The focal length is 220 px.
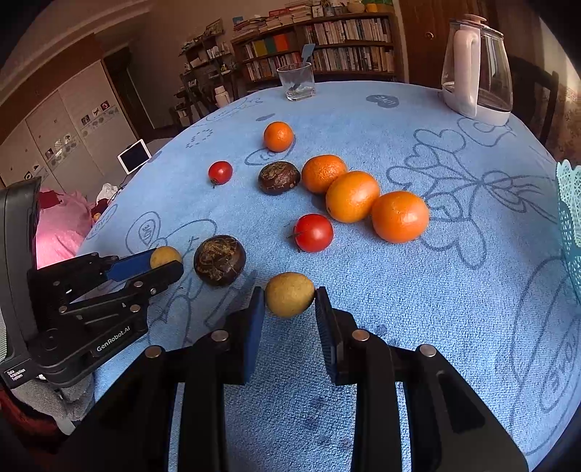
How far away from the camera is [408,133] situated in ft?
0.762

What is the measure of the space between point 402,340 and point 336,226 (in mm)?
99

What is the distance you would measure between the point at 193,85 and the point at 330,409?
2567 millimetres

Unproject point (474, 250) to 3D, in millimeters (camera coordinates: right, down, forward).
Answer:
(138, 9, 123)

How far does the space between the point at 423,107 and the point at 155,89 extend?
4.765m

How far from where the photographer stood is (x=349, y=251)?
6.06 inches

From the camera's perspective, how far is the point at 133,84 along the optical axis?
321.7 centimetres

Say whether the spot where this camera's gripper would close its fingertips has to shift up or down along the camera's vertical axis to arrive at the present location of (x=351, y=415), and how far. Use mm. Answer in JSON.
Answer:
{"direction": "down", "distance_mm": 54}

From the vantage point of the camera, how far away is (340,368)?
0.211ft

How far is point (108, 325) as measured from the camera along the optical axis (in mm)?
85

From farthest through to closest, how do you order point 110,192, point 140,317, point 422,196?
point 110,192, point 422,196, point 140,317

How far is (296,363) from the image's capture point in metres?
0.112

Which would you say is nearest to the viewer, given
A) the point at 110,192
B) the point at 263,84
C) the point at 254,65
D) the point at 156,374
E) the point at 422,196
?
the point at 156,374

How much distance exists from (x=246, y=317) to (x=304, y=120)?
1.026ft

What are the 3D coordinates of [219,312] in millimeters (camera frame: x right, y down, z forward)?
(-48, 52, 146)

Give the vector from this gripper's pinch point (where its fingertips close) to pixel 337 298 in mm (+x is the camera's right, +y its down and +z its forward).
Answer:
(30, 2, 6)

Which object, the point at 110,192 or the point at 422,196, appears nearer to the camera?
the point at 422,196

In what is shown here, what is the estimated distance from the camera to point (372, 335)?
2.91 inches

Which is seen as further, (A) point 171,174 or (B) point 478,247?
(A) point 171,174

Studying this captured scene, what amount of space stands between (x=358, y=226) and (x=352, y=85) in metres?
0.416

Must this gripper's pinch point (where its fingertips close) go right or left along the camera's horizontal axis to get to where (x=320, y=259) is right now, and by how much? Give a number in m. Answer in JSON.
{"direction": "right", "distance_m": 0.021}

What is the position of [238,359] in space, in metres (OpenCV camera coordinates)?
(-0.017, 0.042, 0.068)

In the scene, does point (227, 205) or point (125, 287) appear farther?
point (227, 205)

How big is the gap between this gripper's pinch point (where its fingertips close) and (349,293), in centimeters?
3.8

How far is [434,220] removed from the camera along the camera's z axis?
0.150m

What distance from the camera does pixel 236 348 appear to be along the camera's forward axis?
0.241 ft

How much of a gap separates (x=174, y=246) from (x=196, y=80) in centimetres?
227.6
